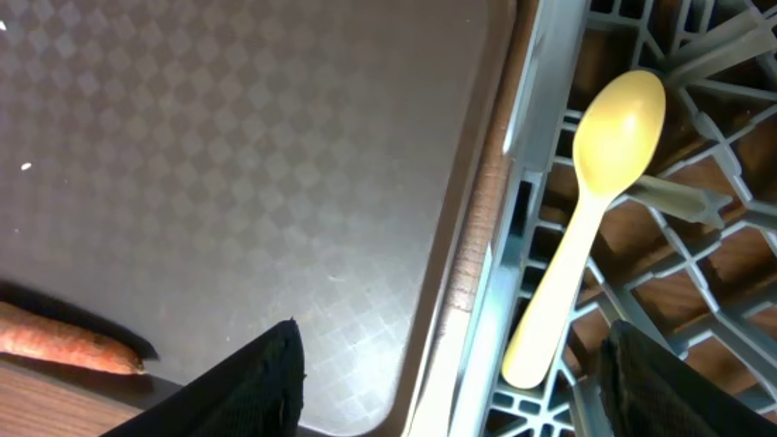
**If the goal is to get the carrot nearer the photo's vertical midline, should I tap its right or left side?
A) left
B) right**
A) left

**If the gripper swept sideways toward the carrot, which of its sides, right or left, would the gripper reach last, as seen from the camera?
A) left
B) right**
A) left

